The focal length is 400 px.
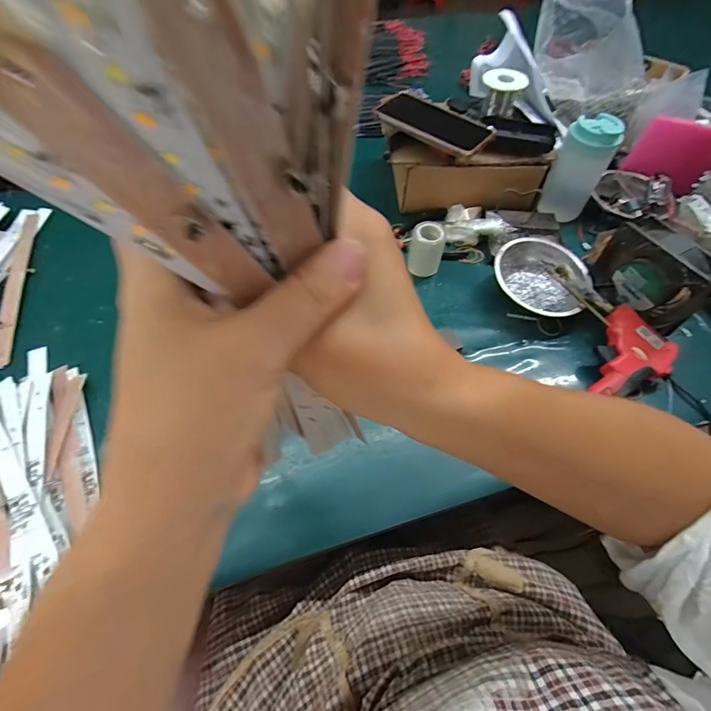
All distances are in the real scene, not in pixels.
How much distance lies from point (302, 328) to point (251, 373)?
0.074 feet

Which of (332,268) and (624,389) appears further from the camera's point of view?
(624,389)

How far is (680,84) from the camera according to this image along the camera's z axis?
63.8 centimetres

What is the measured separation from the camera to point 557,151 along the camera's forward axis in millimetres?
597

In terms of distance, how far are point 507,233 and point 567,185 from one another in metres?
0.126

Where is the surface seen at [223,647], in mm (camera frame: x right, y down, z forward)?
(-137, 302, 412)

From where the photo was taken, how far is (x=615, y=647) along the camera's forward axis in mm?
399

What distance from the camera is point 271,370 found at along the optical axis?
134 millimetres

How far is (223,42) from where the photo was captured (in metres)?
0.080

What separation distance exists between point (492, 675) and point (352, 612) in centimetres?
20.4

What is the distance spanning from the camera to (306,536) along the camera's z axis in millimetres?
401

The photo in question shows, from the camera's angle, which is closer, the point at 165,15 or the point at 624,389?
the point at 165,15

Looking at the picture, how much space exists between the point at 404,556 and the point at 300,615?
12.0 centimetres

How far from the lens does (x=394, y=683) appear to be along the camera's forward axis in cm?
29.8

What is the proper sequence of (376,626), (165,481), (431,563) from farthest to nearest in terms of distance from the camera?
(431,563)
(376,626)
(165,481)

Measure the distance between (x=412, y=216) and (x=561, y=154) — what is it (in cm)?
23.3

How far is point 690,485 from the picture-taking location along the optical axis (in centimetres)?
22.1

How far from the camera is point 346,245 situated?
14.8cm

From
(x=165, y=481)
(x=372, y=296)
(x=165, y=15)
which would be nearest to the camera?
(x=165, y=15)

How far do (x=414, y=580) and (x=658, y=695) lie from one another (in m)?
0.237

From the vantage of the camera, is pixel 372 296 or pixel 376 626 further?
pixel 376 626

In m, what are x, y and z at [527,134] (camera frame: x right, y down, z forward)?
(0.260, -0.334, 0.603)

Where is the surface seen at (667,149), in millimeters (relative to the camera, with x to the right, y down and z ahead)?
(500, -329, 639)
